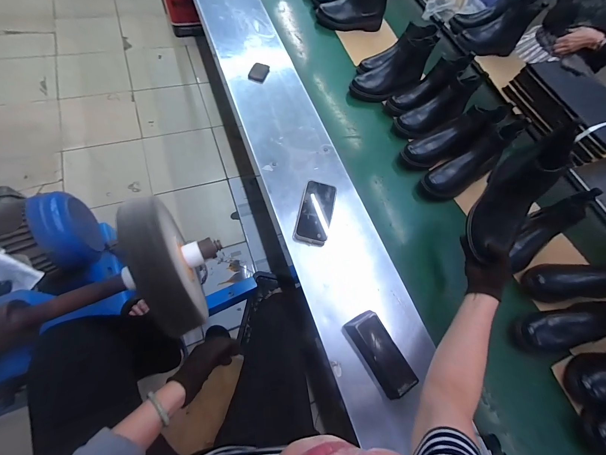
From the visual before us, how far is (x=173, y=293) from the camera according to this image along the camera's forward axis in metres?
0.41

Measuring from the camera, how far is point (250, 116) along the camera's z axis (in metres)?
0.77

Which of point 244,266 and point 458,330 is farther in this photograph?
point 244,266

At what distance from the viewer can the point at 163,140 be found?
1.57 meters

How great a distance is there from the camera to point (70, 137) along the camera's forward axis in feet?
4.96

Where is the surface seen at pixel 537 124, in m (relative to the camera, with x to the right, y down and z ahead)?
(0.789, -0.345, 0.884)

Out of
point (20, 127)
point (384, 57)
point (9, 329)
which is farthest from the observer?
point (20, 127)

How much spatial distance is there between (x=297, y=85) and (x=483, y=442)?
1.00 metres

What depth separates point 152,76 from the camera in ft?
6.02

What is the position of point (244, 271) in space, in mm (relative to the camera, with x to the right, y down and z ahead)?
(-293, 220, 1336)

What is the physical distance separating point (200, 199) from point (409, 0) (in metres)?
1.38

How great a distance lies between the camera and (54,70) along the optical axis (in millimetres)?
1703

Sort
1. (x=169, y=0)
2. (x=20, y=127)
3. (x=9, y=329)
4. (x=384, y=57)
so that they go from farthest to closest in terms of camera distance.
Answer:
(x=169, y=0) → (x=20, y=127) → (x=384, y=57) → (x=9, y=329)

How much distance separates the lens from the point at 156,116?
65.13 inches

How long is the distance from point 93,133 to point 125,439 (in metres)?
1.77

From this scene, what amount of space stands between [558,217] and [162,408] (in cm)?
88.3

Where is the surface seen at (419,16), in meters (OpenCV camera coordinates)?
(0.516, -0.924, 1.167)

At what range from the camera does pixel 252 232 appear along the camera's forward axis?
1425mm

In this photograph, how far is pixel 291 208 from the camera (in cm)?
65.6

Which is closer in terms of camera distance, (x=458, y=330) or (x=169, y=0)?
(x=458, y=330)

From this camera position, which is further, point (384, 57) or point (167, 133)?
point (167, 133)

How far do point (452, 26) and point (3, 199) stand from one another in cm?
162.1

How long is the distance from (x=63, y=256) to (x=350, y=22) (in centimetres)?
122.9
